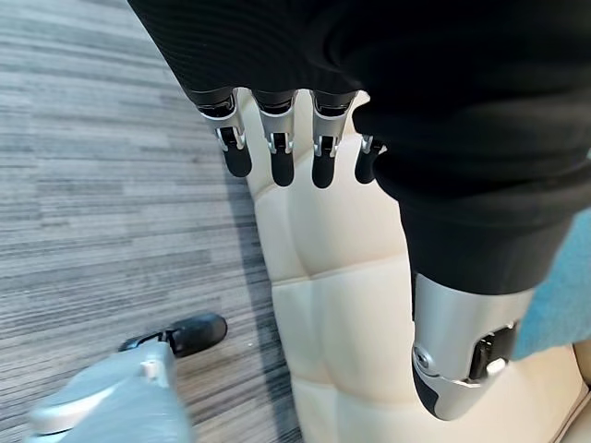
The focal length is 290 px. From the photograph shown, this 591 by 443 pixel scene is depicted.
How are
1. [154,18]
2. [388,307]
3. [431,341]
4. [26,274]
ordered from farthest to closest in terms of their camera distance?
[26,274] → [388,307] → [431,341] → [154,18]

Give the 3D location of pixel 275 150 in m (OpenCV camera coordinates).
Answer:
(-0.016, -0.053, 0.176)

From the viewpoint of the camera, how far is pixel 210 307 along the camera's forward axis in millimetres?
628

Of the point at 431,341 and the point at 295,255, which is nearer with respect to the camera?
the point at 431,341

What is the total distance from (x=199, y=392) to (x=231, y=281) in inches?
9.14

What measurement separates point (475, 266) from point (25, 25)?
929 millimetres

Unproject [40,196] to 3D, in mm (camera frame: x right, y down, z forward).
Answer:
(-491, -77, 542)

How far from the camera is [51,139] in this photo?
0.570m

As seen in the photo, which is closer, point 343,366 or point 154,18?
point 154,18

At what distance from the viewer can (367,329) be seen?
0.375 metres

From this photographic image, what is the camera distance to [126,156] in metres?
0.621

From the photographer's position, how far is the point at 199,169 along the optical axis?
0.681m

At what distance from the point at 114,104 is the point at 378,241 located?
0.644m

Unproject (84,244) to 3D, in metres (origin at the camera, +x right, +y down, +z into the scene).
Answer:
(-0.417, 0.013, 0.555)

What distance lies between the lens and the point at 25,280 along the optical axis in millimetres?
505

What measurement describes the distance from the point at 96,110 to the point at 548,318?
911 millimetres

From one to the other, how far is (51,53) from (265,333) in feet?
2.500

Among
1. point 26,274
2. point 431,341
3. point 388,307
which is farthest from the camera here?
point 26,274

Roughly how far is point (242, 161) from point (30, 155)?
620mm

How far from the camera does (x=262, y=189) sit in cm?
58.0

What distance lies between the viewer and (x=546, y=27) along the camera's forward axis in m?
0.036

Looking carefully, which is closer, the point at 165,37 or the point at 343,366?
the point at 165,37

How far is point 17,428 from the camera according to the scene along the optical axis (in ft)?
1.502
